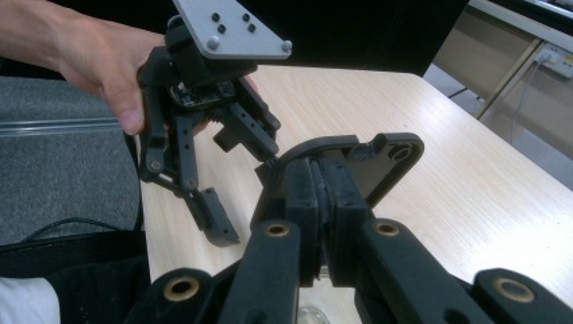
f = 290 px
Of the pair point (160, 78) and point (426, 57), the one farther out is point (426, 57).
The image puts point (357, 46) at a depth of 111.5 centimeters.
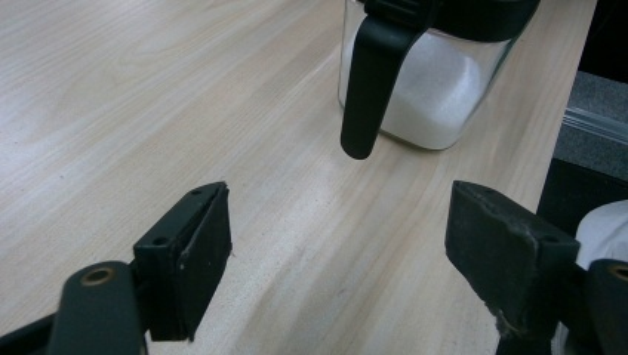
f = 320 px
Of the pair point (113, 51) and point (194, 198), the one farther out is point (113, 51).
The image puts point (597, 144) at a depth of 90.9 centimeters.
